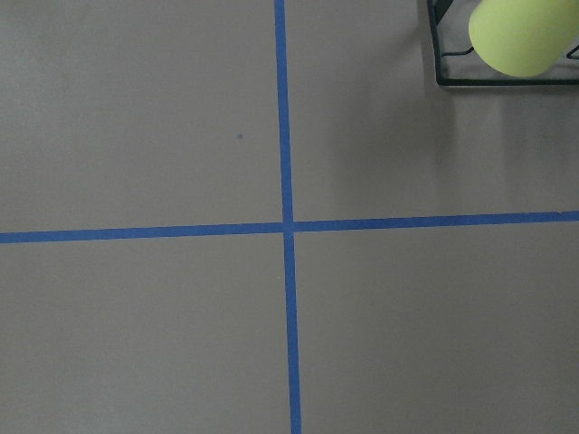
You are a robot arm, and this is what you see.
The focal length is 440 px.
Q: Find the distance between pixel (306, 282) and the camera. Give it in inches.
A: 16.5 inches
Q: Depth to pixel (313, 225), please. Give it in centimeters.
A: 42.4 centimeters
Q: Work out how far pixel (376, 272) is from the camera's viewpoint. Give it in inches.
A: 16.6 inches
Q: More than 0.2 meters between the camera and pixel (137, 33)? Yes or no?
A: yes
